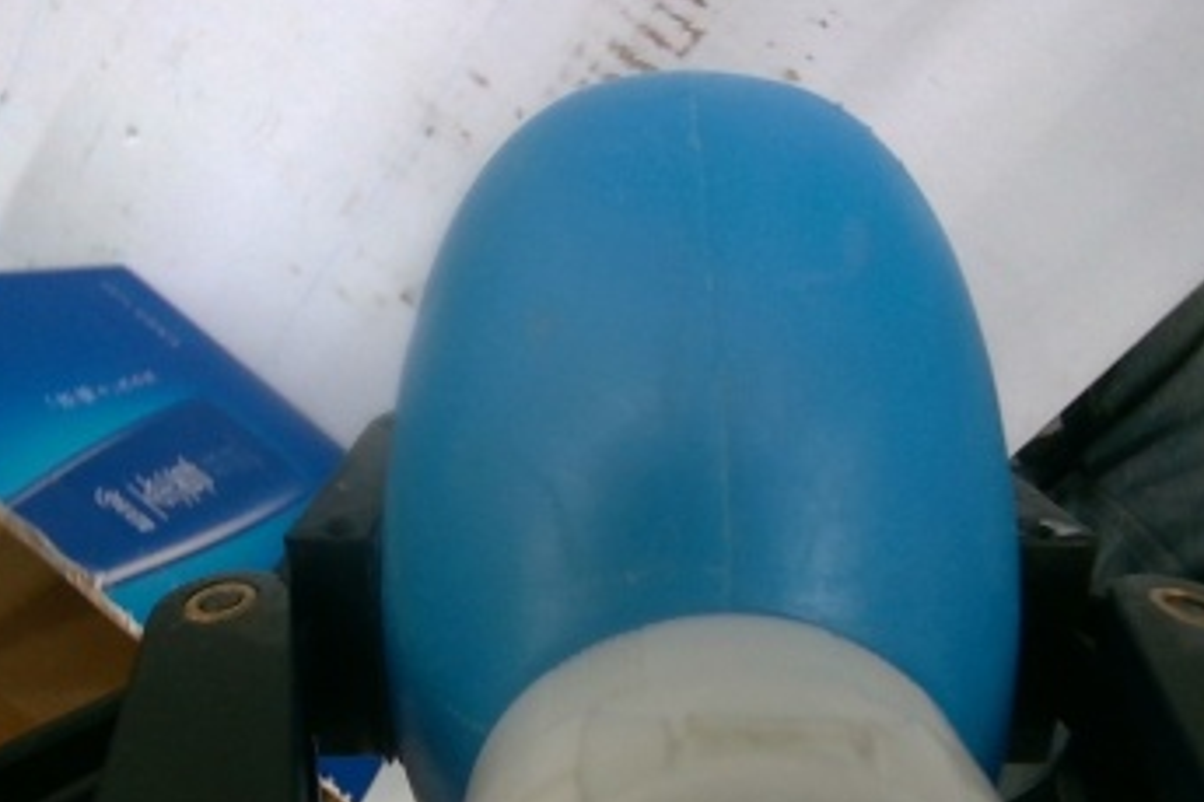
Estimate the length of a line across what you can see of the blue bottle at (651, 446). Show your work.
Real size ≈ 6.1 cm
Opposite edges: (397, 446), (1002, 446)
Size in the image = 1002 - 397 = 605 px
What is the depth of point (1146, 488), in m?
0.46
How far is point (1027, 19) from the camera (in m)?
0.30
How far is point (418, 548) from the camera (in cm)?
7.3
